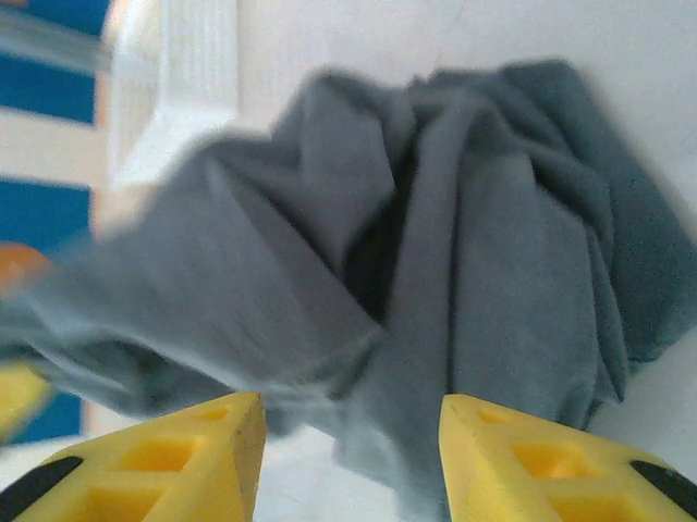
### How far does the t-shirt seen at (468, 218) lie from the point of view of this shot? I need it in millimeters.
149

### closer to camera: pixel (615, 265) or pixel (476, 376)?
pixel (476, 376)

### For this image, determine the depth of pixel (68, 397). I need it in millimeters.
668

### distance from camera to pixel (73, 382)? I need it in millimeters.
157

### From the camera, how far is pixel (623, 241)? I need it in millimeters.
168

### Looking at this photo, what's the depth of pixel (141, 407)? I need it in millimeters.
154

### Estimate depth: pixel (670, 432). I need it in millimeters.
167

